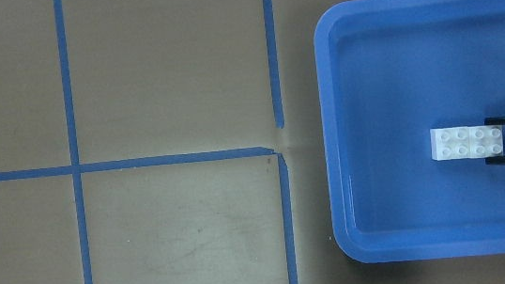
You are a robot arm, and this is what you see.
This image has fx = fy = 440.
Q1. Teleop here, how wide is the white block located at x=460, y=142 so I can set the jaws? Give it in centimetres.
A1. Best guess: 3.0 cm.

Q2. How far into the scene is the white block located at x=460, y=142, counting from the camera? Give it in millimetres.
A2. The white block located at x=460, y=142 sits about 435 mm away.

